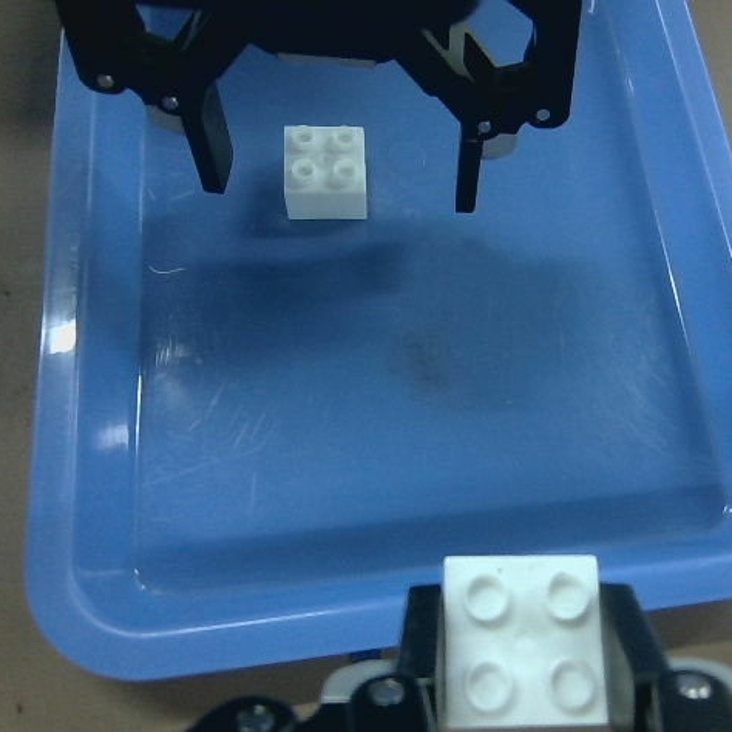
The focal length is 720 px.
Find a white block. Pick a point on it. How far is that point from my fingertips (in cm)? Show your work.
Where the fingertips would meet: pixel (519, 629), depth ≈ 16.0 cm
White block: pixel (325, 155), depth ≈ 28.8 cm
Forward = object depth − fingertip depth = 28.8 − 16.0 = 12.8 cm
Right of the fingertips ≈ -6.8 cm
Down from the fingertips ≈ -14.4 cm
Total distance = √(forward² + right² + down²) = √(12.8² + (-6.8)² + (-14.4)²) = 20.4 cm
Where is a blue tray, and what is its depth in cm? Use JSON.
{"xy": [294, 413], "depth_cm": 27.0}
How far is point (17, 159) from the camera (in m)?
0.293
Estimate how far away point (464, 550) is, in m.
0.261
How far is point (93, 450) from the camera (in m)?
0.240
